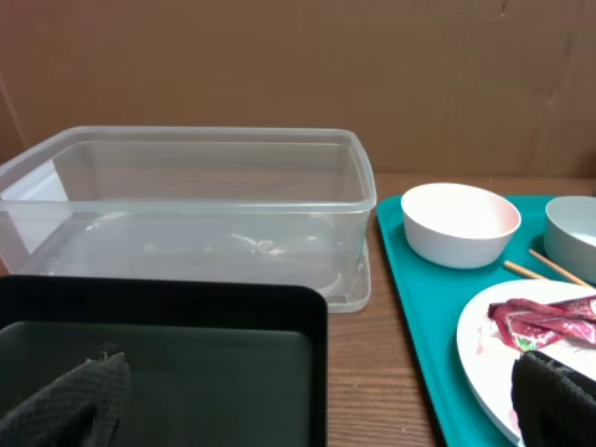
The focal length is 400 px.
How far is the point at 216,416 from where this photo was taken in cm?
26.4

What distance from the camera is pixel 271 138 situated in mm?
447

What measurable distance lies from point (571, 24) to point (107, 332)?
633mm

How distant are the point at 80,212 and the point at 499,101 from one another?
53.2 centimetres

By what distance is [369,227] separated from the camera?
0.467 m

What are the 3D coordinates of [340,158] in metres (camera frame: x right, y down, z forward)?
(0.049, -0.074, 0.454)

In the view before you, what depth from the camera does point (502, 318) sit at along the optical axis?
282mm

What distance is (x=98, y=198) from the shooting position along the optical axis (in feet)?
1.606

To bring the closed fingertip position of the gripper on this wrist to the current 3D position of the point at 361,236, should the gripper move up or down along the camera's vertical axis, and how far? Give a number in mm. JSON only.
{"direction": "up", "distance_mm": 24}

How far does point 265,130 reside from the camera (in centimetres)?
44.7

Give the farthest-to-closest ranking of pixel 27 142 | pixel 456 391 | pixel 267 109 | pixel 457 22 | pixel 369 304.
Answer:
pixel 27 142
pixel 267 109
pixel 457 22
pixel 369 304
pixel 456 391

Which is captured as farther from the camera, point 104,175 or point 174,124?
point 174,124

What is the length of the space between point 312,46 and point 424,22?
0.147 metres

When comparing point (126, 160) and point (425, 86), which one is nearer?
point (126, 160)

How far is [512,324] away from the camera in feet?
0.915

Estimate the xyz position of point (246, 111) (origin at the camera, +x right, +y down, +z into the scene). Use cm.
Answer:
(-7.3, -16.2, 58.7)

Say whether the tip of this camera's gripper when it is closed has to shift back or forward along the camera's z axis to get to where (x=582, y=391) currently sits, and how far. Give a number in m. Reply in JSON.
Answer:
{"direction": "back", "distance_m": 0.026}

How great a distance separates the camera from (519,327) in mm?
278

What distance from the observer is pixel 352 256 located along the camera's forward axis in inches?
12.77

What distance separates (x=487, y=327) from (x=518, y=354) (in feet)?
0.089

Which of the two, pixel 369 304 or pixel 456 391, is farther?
pixel 369 304

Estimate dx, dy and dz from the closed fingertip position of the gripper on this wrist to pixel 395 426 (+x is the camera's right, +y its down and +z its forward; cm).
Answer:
(5.8, 9.8, 16.1)

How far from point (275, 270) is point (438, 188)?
229 mm

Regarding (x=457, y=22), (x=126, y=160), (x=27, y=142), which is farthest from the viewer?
(x=27, y=142)

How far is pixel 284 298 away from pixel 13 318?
8.59 inches

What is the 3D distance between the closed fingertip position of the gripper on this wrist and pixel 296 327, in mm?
233

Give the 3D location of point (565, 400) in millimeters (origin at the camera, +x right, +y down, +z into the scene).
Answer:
(51, 34, 73)
